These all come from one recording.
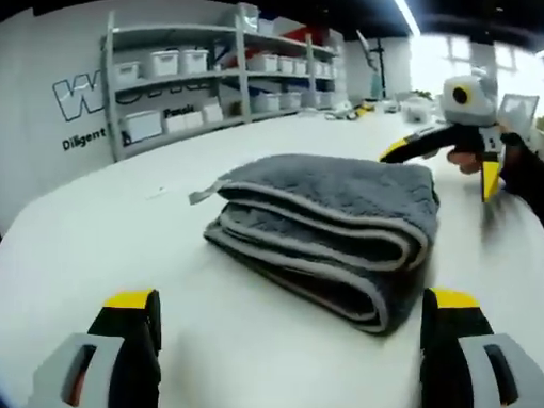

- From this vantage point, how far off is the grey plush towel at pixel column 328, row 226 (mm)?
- Close to 157 millimeters.
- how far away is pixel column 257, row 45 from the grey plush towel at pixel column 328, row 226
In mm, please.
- It comes to 3525 millimeters.
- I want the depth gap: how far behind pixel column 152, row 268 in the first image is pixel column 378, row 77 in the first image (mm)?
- By about 1674 millimeters.
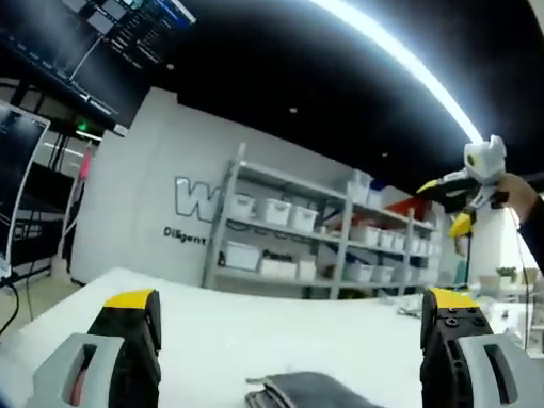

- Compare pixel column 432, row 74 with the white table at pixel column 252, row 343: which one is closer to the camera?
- That's the white table at pixel column 252, row 343.
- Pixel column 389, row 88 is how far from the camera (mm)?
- 2322 millimeters.
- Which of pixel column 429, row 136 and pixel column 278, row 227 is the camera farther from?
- It's pixel column 429, row 136.
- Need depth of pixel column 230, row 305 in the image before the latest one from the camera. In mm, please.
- I'd say 162 millimeters.
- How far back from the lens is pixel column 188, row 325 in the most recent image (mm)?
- It's about 572 millimeters away.
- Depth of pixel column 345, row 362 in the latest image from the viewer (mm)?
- Approximately 478 millimeters.
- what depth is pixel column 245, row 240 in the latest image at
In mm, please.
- Maybe 2929 millimeters.
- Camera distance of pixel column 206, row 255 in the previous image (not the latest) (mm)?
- Roughly 224 millimeters from the viewpoint.
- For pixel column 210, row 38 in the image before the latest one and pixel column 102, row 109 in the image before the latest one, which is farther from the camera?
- That would be pixel column 210, row 38 in the image before the latest one.
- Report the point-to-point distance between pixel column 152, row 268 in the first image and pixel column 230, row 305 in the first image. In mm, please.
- It comes to 103 millimeters.
